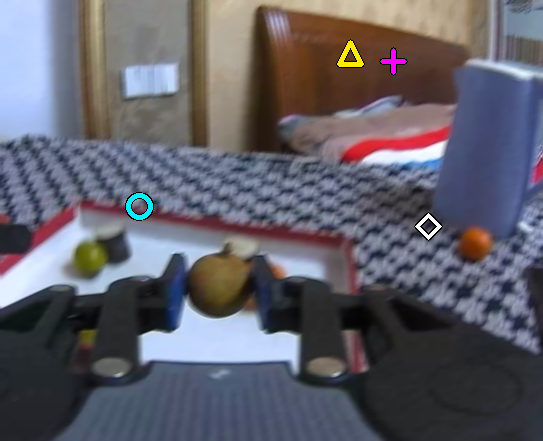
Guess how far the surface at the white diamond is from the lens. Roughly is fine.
I'd say 0.5 m.
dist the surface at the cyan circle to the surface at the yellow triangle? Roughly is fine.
1.3 m or so.
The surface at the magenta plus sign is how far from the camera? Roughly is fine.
The surface at the magenta plus sign sits about 1.6 m away.
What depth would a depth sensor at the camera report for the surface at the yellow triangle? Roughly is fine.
The camera is 1.4 m from the surface at the yellow triangle.
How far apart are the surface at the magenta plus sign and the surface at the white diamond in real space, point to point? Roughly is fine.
My estimate is 1.4 m.
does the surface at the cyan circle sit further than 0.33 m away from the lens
Yes.
